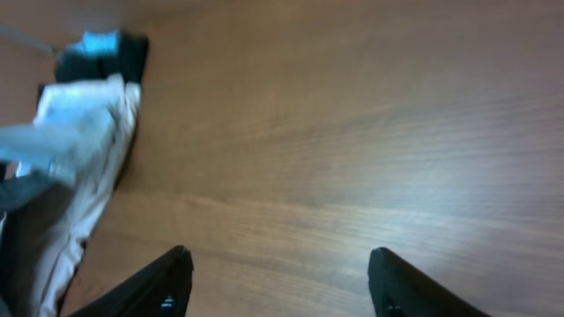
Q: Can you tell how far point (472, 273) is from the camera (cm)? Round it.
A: ~26 centimetres.
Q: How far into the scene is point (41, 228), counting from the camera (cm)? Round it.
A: ~51 centimetres.
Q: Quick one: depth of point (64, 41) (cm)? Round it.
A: ~76 centimetres.
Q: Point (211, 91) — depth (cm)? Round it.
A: ~48 centimetres.
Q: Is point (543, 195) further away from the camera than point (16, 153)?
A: No.
